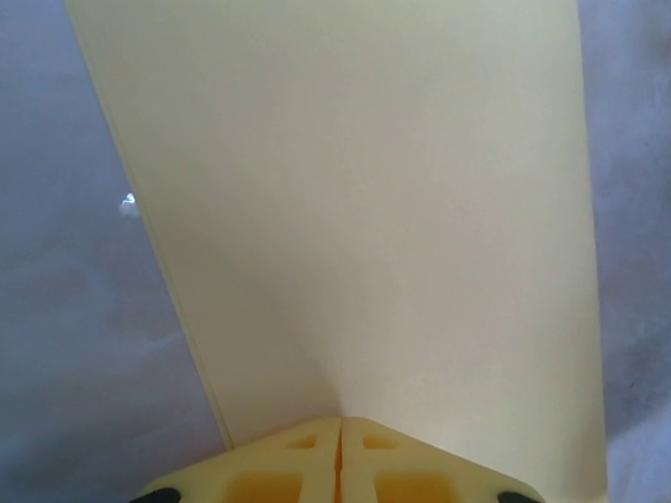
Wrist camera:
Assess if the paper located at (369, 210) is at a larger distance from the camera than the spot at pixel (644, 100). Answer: no
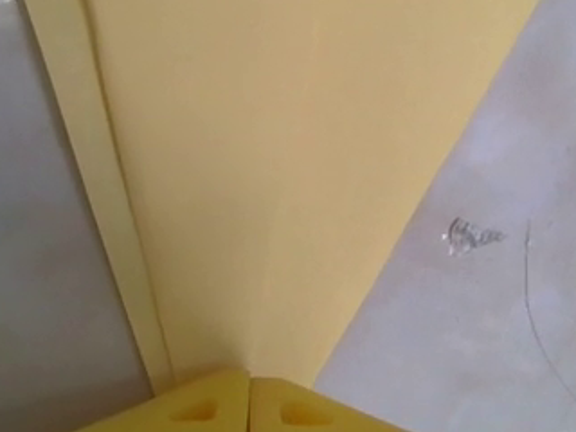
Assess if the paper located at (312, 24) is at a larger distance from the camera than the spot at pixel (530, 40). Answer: no
